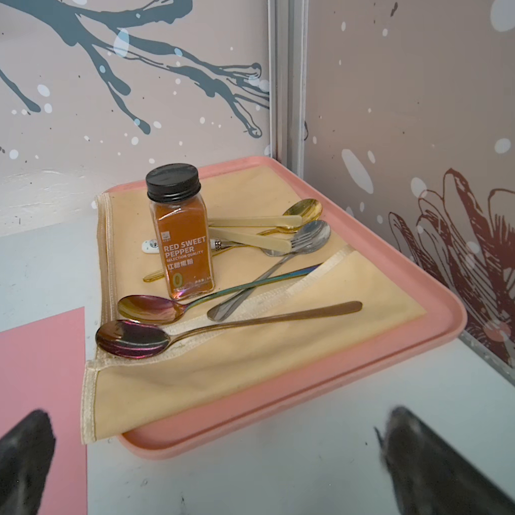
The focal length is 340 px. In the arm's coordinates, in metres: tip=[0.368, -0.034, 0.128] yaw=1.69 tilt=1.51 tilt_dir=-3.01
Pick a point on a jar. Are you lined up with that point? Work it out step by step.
Jar: pixel (178, 209)
Where the gripper would land if lowered vertically: below the image
Error right in the image ≈ -0.032 m
Error up in the image ≈ 0.176 m
Image right, in the arm's axes = (cos(yaw), sin(yaw)) = (cos(1.69), sin(1.69)) = (-0.119, 0.993)
Image up, in the arm's axes = (-sin(yaw), cos(yaw)) = (-0.993, -0.119)
Move = error right · image right + error up · image up = -0.032 · (-0.119, 0.993) + 0.176 · (-0.993, -0.119) = (-0.171, -0.053) m
New position = tip + move = (0.368, -0.034) + (-0.171, -0.053) = (0.197, -0.087) m
Length of the move = √((-0.171)² + (-0.053)²) = 0.179 m
Lined up (within 0.02 m)? 0.179 ≥ 0.02, so no
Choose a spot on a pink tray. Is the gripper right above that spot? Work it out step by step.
Pink tray: pixel (161, 439)
Where the gripper would land if lowered vertically: below the image
Error right in the image ≈ -0.040 m
Error up in the image ≈ 0.059 m
Image right, in the arm's axes = (cos(yaw), sin(yaw)) = (cos(1.69), sin(1.69)) = (-0.119, 0.993)
Image up, in the arm's axes = (-sin(yaw), cos(yaw)) = (-0.993, -0.119)
Move = error right · image right + error up · image up = -0.040 · (-0.119, 0.993) + 0.059 · (-0.993, -0.119) = (-0.054, -0.047) m
New position = tip + move = (0.368, -0.034) + (-0.054, -0.047) = (0.314, -0.081) m
Length of the move = √((-0.054)² + (-0.047)²) = 0.072 m
Lined up (within 0.02 m)? 0.072 ≥ 0.02, so no
